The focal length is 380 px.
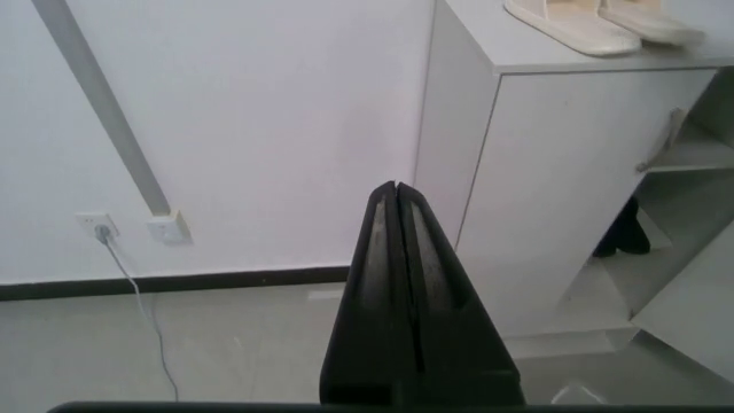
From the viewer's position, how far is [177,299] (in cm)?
107.6

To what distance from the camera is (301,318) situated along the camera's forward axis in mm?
1062

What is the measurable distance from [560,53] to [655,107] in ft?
0.516

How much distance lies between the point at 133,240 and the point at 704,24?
119.7cm

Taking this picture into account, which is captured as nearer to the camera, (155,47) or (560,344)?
(155,47)

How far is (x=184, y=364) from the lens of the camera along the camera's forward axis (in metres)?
0.968

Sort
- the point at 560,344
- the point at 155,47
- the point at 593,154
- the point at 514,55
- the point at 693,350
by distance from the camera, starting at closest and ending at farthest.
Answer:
1. the point at 514,55
2. the point at 593,154
3. the point at 155,47
4. the point at 693,350
5. the point at 560,344

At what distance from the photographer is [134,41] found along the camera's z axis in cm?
63.2

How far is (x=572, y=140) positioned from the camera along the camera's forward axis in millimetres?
488

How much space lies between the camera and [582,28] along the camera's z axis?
449 mm

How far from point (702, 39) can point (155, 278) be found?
121.8cm

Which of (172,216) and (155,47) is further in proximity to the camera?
(172,216)

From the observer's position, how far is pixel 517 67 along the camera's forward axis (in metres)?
0.404

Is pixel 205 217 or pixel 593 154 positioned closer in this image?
pixel 593 154

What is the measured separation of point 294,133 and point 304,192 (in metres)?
0.162

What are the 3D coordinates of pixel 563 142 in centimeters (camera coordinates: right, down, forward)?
(26.4, -9.0, 48.9)

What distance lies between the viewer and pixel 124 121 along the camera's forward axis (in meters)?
0.722

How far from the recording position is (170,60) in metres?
0.657

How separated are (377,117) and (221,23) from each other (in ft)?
1.084

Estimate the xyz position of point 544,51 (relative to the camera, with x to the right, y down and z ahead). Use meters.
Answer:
(0.210, -0.186, 0.429)

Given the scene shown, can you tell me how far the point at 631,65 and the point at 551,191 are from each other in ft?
0.627

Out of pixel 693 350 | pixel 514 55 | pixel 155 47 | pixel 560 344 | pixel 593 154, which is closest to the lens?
pixel 514 55

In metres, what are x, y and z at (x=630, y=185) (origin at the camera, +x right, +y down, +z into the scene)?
(0.408, -0.040, 0.563)
